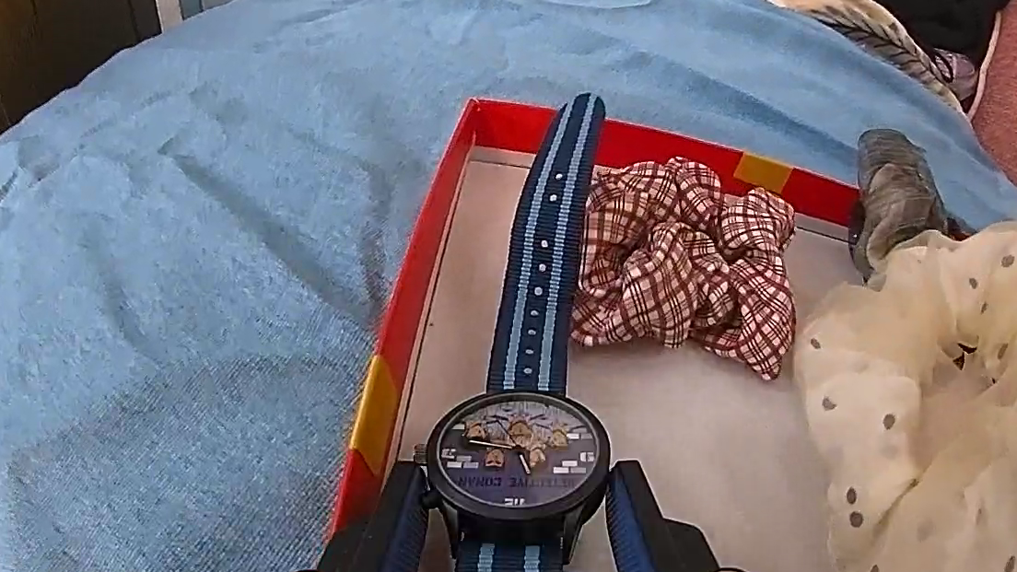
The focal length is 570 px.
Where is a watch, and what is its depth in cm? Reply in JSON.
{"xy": [520, 456], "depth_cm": 11.7}
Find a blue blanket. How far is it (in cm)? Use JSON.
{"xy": [111, 335], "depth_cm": 15.6}
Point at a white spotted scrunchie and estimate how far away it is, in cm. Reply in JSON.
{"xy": [955, 519], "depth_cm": 9.9}
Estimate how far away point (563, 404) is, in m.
0.128
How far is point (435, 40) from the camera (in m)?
0.314
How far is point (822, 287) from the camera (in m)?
0.204
